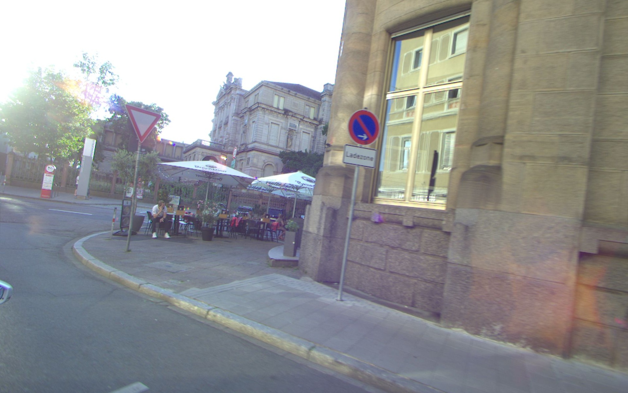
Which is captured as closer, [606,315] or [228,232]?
[606,315]

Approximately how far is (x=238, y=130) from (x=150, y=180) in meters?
37.0

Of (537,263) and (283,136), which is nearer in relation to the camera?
(537,263)

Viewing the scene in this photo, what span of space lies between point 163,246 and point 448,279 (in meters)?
7.40

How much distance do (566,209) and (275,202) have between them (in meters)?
39.0

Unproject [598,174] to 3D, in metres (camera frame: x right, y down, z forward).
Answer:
(3.82, -0.40, 4.36)

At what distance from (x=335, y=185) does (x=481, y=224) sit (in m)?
3.04

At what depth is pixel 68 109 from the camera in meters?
26.7

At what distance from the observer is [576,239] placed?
14.0 ft

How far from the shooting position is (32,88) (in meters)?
25.7

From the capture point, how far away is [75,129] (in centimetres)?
2912

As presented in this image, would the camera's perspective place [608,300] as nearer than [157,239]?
Yes

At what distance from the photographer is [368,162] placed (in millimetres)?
5511

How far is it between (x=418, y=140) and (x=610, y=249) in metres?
3.37

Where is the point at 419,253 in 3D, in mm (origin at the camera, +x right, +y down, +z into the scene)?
(1856, 835, 5758)

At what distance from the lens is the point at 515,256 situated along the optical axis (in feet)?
15.0

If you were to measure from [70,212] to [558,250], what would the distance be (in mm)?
16791

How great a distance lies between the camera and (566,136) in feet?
14.4

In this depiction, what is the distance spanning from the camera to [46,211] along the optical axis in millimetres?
12781

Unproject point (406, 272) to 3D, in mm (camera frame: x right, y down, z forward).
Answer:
(1636, 1163, 5800)

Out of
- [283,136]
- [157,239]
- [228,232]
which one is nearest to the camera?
[157,239]

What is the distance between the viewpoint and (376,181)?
710cm

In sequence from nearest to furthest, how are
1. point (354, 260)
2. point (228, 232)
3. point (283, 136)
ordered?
point (354, 260), point (228, 232), point (283, 136)
